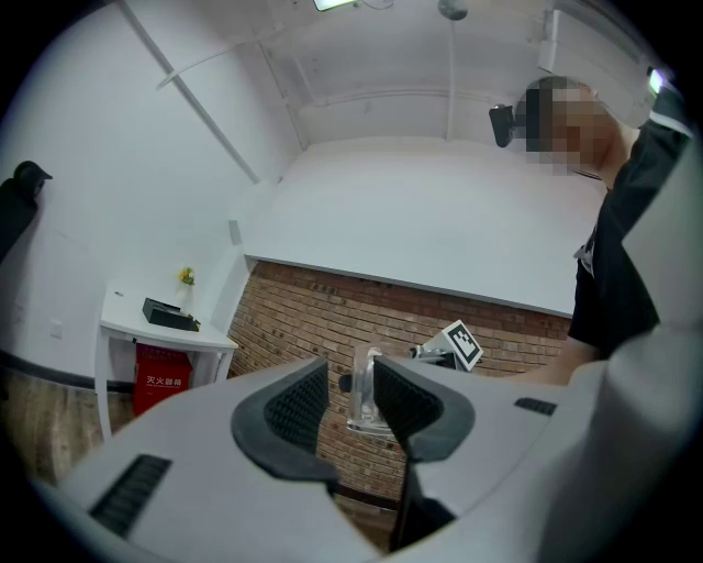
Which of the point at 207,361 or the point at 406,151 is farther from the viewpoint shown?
the point at 406,151

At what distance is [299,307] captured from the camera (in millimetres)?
1133

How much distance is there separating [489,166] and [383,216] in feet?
3.741

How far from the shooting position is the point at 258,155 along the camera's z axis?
1240mm

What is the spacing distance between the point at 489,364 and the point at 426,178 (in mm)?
1340

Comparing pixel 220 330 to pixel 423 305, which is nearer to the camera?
pixel 423 305

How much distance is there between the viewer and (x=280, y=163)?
150.1 centimetres

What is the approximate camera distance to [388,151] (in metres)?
1.351

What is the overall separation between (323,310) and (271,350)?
482 millimetres

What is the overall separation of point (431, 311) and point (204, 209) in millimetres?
1784

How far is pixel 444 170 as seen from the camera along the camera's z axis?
3.628 feet

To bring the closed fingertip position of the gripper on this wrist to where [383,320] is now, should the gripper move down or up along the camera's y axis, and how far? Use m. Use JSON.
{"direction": "down", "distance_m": 0.186}

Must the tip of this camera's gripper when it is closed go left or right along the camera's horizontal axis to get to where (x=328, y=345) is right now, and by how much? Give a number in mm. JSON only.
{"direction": "left", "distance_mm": 149}

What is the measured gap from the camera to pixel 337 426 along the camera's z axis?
78.5 centimetres

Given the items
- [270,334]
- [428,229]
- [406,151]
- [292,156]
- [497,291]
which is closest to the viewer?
[497,291]

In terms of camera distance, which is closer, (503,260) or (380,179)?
(503,260)

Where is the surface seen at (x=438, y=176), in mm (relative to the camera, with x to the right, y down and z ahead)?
(685, -819, 1094)

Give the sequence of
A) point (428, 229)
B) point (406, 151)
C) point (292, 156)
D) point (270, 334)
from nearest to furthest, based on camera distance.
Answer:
point (428, 229) → point (270, 334) → point (406, 151) → point (292, 156)

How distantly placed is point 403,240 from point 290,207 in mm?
1012

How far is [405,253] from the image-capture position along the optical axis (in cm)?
93.2

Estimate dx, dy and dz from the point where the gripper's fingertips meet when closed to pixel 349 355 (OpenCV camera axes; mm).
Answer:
(-19, 393, 823)

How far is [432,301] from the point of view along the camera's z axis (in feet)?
3.053

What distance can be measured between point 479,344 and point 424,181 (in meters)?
1.179

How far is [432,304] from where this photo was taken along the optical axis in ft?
3.040

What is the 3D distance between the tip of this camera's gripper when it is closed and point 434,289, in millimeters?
873

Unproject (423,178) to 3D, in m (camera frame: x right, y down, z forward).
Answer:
(0.559, -0.794, 1.117)

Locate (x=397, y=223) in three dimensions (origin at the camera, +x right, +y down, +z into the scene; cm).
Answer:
(29.3, -36.6, 102.0)
